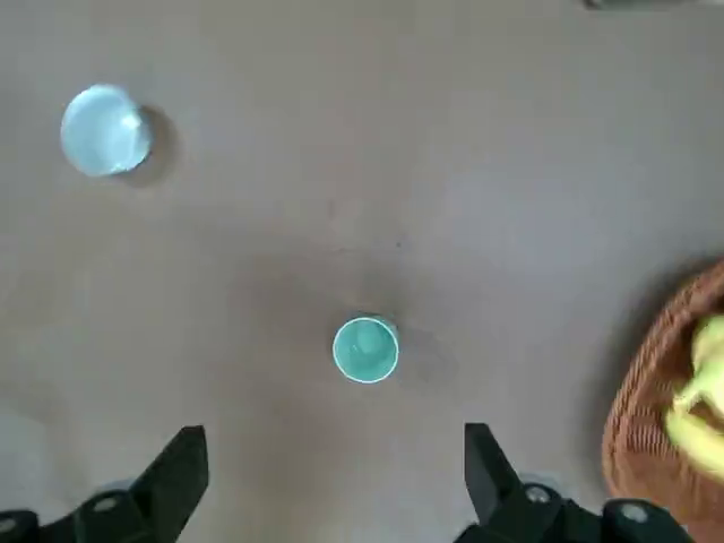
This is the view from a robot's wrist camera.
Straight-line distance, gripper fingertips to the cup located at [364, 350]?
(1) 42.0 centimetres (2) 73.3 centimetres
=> 1
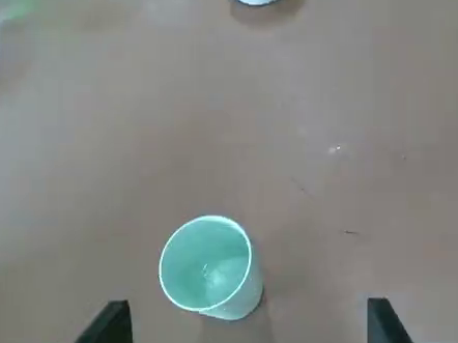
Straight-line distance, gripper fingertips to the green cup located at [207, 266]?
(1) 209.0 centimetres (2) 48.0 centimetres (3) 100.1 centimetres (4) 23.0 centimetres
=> 4
